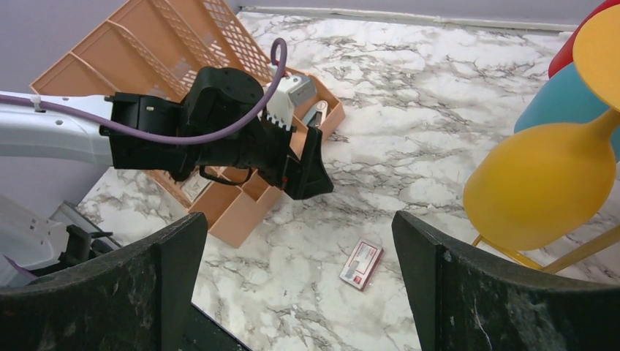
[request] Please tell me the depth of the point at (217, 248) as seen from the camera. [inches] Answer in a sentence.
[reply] I'd say 22.3 inches.
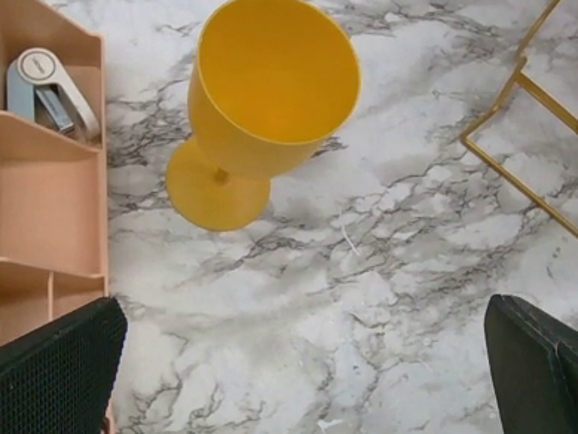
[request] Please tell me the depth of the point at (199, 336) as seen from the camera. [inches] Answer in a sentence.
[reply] I'd say 17.0 inches.
